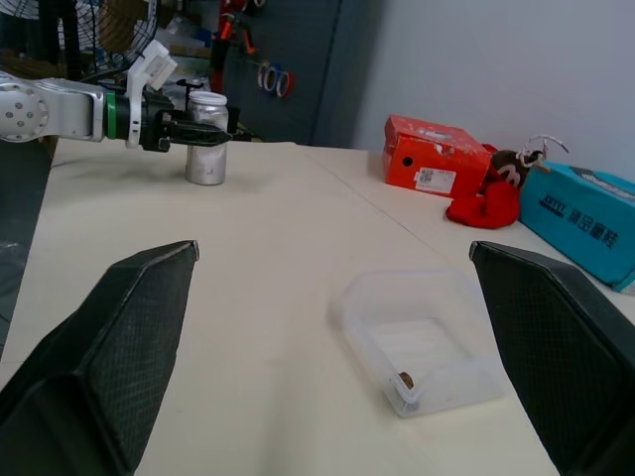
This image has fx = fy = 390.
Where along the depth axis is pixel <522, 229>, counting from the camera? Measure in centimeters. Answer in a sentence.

Pixel <522, 229> is at a depth of 63.0 centimetres.

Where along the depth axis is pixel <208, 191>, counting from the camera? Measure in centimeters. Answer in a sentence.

Pixel <208, 191> is at a depth of 50.1 centimetres.

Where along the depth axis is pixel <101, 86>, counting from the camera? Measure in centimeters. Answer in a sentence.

Pixel <101, 86> is at a depth of 41.9 centimetres.

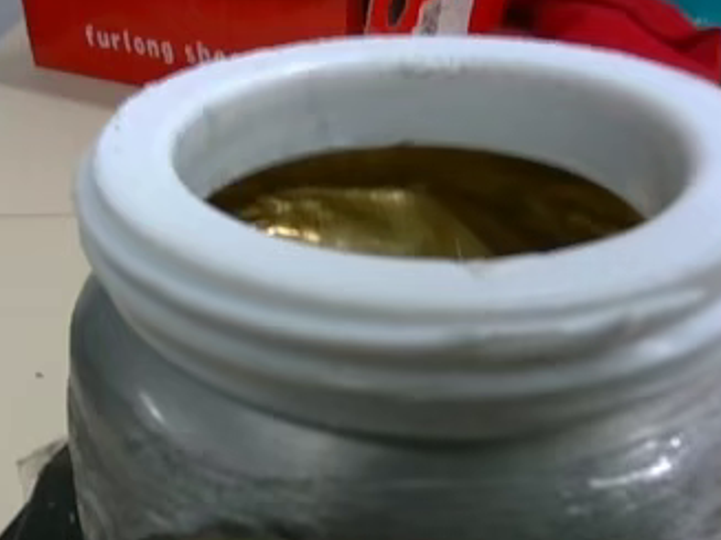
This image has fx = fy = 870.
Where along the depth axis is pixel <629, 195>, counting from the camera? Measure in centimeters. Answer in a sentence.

Pixel <629, 195> is at a depth of 6.5 centimetres.

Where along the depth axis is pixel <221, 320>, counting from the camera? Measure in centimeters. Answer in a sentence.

Pixel <221, 320> is at a depth of 4.9 centimetres.

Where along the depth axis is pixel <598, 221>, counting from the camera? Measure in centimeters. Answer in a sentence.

Pixel <598, 221> is at a depth of 6.8 centimetres.

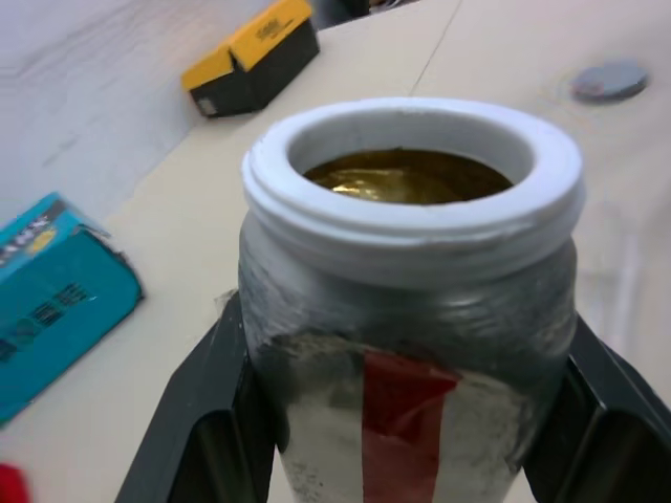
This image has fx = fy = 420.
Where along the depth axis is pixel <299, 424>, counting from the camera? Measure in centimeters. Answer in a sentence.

Pixel <299, 424> is at a depth of 6.4 centimetres.

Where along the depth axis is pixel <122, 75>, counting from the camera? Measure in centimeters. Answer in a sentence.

Pixel <122, 75> is at a depth of 65.6 centimetres.

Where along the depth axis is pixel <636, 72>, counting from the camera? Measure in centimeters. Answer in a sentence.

Pixel <636, 72> is at a depth of 35.1 centimetres.

